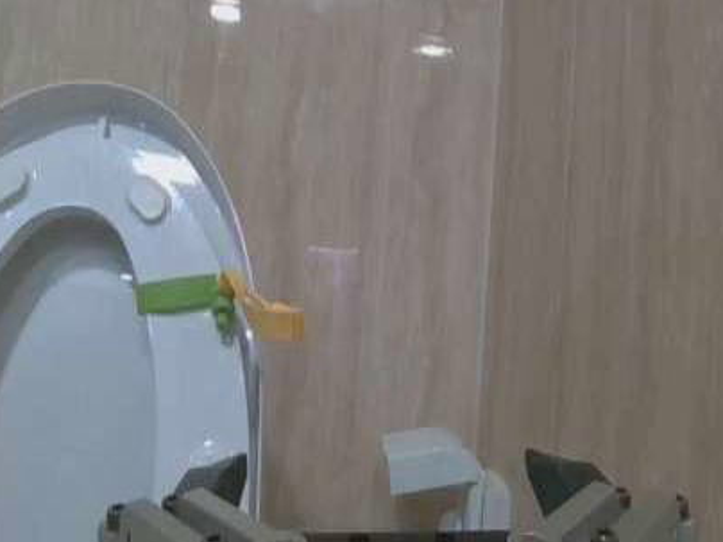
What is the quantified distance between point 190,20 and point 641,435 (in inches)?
27.49

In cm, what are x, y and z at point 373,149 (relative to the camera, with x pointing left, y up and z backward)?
(-1.7, 12.9, -83.2)

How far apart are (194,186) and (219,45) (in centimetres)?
32.9

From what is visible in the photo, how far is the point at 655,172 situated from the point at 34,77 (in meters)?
0.781

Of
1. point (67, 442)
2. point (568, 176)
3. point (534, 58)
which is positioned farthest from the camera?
point (534, 58)

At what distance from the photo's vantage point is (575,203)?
2.026 ft

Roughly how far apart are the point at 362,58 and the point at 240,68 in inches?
6.82

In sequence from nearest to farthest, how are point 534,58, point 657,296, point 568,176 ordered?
point 657,296 → point 568,176 → point 534,58

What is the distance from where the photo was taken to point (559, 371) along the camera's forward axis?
0.622m

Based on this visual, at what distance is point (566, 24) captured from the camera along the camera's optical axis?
67.9cm

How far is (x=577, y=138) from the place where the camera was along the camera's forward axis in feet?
2.056

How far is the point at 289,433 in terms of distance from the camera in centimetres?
78.8

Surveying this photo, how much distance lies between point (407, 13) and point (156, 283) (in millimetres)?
511

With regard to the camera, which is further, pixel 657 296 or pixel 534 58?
pixel 534 58

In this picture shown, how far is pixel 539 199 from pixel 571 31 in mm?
149

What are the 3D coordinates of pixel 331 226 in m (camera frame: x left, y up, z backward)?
(0.041, 0.047, -0.817)

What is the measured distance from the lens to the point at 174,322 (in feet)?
1.683

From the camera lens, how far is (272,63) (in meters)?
0.835

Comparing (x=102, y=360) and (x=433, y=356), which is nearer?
(x=102, y=360)

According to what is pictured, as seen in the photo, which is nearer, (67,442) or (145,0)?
(67,442)

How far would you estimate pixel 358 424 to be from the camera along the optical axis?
31.13 inches

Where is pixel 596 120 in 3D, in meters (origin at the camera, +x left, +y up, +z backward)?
(-0.239, 0.114, -0.590)

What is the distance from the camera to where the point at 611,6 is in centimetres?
57.7
